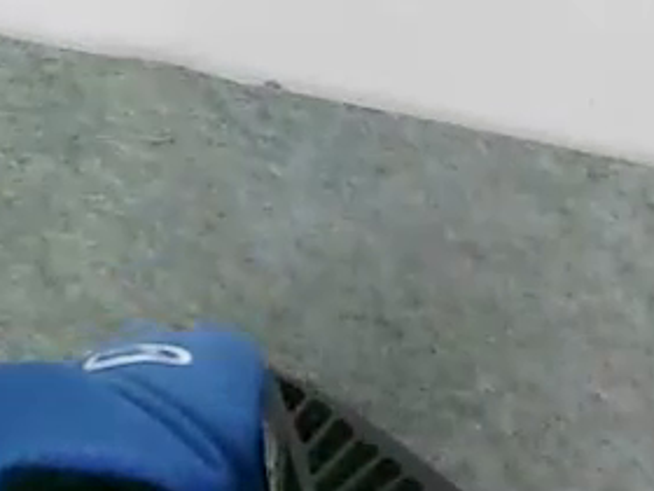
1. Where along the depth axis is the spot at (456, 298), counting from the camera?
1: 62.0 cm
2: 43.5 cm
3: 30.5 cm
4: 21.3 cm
2
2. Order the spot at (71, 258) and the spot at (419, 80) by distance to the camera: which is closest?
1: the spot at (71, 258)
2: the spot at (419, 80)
1
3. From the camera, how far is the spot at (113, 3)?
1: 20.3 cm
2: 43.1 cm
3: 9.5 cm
2
